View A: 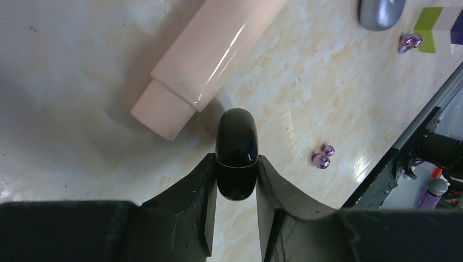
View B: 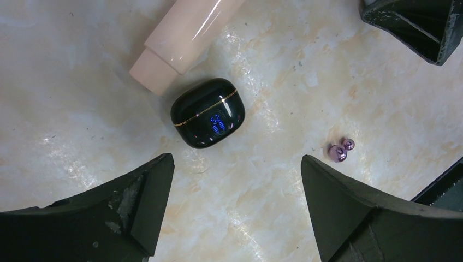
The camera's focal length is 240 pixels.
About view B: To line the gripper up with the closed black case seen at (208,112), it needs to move 19 mm left.
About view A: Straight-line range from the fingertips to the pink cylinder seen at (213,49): 70 mm.
